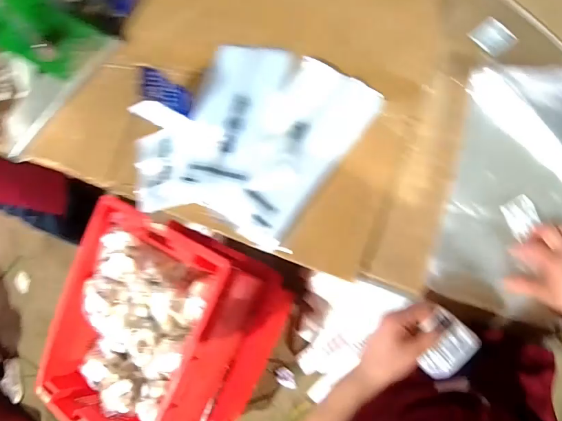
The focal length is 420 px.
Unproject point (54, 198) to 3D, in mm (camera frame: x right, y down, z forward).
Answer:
(-814, -57, 1370)

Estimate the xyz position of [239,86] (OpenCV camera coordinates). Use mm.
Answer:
(-69, -206, 683)

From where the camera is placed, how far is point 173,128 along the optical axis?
73.2cm

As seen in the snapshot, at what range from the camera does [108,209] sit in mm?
1067

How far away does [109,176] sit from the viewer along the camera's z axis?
2.577ft

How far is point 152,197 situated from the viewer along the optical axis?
28.09 inches

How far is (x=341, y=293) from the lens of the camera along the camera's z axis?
4.078 ft

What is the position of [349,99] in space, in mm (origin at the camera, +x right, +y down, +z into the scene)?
(102, -168, 616)

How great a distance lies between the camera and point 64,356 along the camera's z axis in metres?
1.075

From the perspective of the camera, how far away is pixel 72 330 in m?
1.071

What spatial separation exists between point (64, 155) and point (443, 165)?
751 millimetres

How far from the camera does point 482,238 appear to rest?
51.2cm

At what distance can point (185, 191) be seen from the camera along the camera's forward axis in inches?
26.95
